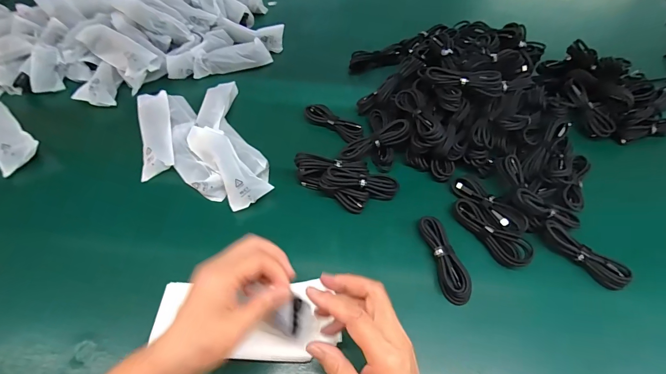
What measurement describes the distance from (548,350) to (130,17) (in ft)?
2.78

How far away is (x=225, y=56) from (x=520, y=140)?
53.5 centimetres

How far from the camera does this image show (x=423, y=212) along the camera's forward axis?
47.0 centimetres

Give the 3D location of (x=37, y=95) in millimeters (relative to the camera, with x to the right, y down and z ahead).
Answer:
(-524, -163, 589)

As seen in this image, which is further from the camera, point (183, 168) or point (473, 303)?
point (183, 168)

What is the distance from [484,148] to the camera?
47.9 cm

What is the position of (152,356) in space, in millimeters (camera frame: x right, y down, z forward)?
(-135, 127, 248)

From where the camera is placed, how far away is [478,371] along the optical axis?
364 mm

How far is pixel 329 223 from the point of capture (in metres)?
0.46

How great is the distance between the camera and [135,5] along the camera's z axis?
618 millimetres

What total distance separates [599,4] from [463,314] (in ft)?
2.81

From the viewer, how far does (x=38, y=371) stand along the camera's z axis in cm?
35.0

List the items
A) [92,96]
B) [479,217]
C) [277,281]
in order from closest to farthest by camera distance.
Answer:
[277,281] → [479,217] → [92,96]

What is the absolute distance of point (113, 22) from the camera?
2.015 ft

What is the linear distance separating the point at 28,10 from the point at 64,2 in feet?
0.22

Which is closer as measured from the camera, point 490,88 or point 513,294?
point 513,294

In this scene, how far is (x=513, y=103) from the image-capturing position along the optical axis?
1.722 ft

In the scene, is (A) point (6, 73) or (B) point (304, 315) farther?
(A) point (6, 73)

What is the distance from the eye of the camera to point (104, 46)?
580 mm

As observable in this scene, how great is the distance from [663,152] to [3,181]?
1055 mm

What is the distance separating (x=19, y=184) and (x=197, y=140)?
0.27m

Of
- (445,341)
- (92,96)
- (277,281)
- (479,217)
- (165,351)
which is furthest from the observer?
(92,96)

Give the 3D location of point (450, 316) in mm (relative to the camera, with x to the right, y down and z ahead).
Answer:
(140, 155, 396)
